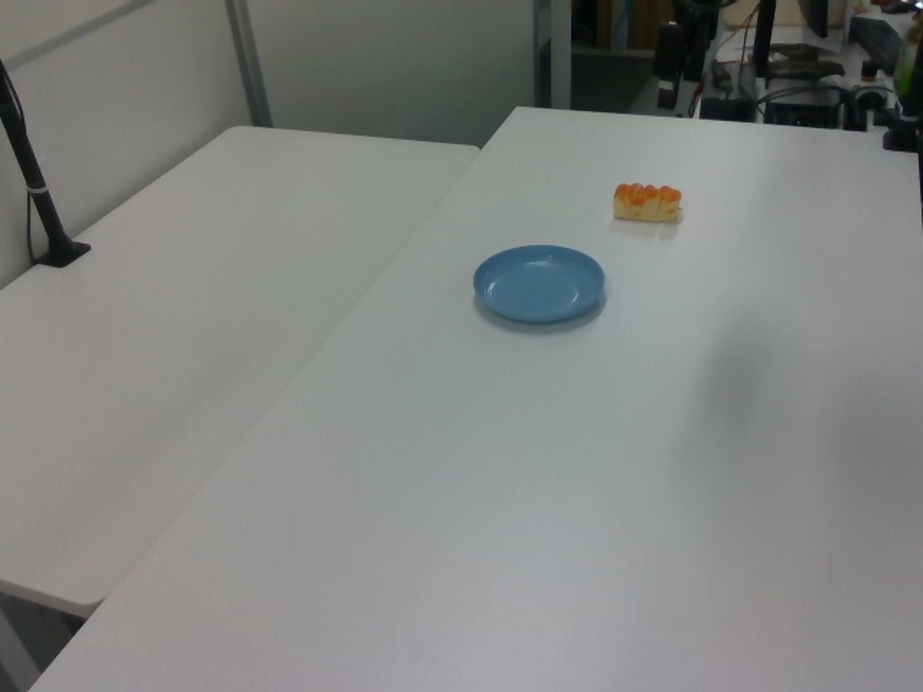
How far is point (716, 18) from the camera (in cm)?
106.4
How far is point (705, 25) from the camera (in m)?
1.022
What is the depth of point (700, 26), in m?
0.998
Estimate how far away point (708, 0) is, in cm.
96.9
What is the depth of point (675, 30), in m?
0.965
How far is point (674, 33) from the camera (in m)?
0.967
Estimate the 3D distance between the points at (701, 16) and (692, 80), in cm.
10.0
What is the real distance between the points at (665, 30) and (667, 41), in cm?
1.1
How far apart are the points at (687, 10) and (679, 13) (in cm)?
0.9
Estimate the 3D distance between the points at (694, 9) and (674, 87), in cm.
8.6
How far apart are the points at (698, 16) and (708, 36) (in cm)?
4.7
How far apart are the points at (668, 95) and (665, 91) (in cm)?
0.6
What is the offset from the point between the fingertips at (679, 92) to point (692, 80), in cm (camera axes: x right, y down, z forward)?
2.3, -2.4, 2.8
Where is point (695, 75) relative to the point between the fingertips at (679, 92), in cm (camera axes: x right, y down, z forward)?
2.5, -2.8, 2.3
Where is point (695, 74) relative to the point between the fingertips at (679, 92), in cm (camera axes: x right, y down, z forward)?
2.5, -3.0, 2.2
